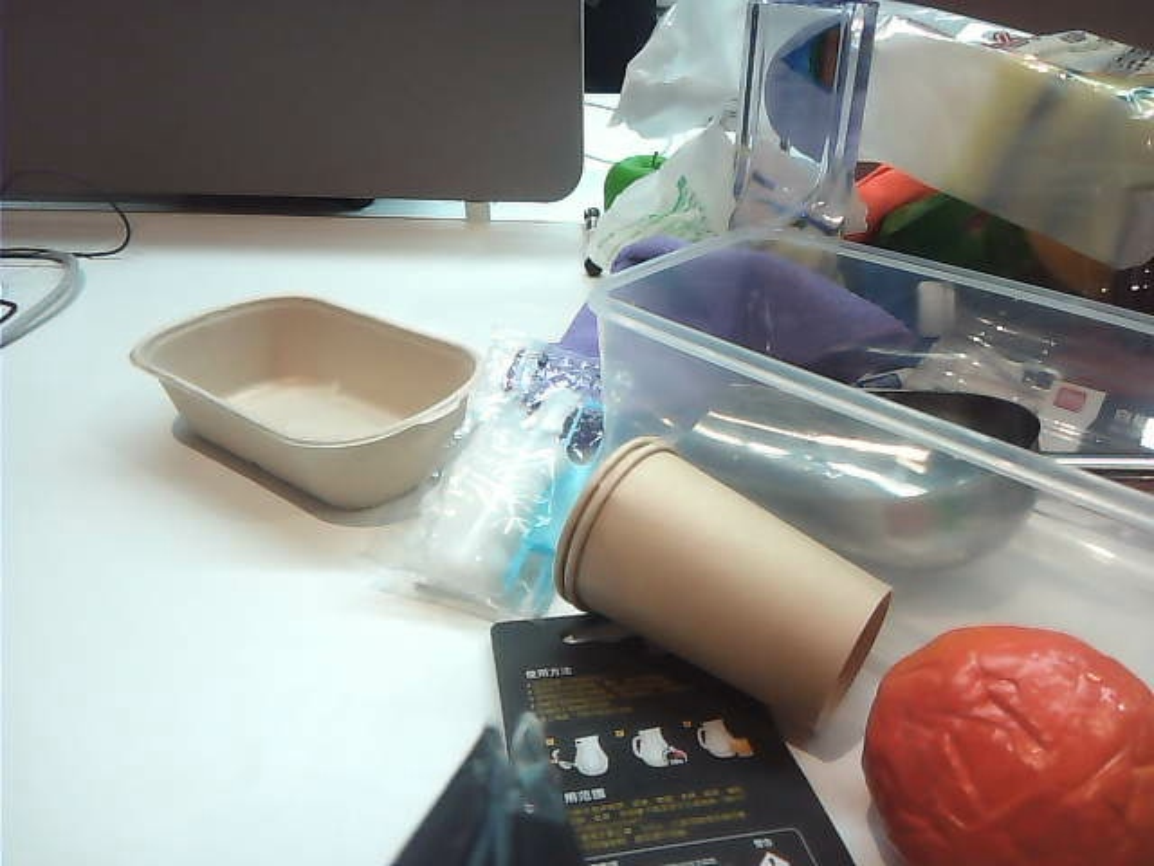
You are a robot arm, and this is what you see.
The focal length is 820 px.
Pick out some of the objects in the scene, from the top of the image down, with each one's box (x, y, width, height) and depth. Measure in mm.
black monitor: [0, 0, 582, 200], 712 mm
white plastic bag: [613, 0, 133, 139], 461 mm
white plastic bag: [586, 124, 148, 147], 545 mm
clear plastic container: [591, 231, 563, 451], 239 mm
purple cloth: [561, 236, 353, 145], 430 mm
clear plastic packet: [856, 280, 296, 176], 391 mm
beige rectangular bowl: [130, 298, 348, 211], 462 mm
clear plastic packet: [370, 337, 232, 280], 329 mm
metal bowl: [678, 386, 361, 184], 295 mm
brown paper cup: [555, 438, 336, 293], 275 mm
black printed card: [492, 617, 361, 249], 261 mm
red wrinkled ball: [864, 626, 290, 240], 199 mm

